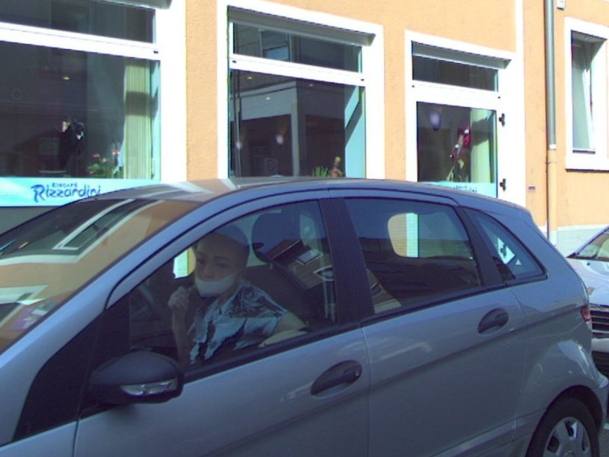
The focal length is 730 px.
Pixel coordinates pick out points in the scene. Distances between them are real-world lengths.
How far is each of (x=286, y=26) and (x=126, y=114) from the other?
174 cm

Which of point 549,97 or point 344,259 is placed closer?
point 344,259

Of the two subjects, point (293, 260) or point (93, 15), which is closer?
point (293, 260)

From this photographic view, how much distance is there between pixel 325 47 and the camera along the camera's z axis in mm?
8800

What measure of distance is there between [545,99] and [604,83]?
5.97 feet

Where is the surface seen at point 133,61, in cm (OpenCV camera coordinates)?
(-149, -139, 624)

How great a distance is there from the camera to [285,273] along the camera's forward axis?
166 inches

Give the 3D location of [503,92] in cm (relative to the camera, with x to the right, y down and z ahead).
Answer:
(245, -162, 894)

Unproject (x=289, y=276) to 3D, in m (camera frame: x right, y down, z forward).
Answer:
(-0.09, 0.27, 4.31)

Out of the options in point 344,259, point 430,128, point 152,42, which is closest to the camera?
point 344,259

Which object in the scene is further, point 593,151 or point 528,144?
point 593,151

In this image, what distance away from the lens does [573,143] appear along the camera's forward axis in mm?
9824

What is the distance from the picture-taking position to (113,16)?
681cm

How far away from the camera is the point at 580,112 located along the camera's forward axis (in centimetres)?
1048

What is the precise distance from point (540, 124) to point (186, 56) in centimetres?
510

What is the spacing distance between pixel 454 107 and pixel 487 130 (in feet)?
2.46

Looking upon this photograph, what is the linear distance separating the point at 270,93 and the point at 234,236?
390 inches

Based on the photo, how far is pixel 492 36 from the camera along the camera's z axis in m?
8.67

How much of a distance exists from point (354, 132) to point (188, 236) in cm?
576

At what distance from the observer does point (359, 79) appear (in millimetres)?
7440

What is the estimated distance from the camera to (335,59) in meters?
8.67

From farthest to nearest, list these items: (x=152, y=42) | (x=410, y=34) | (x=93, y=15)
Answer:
(x=410, y=34) > (x=93, y=15) > (x=152, y=42)

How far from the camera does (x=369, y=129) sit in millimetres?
7580
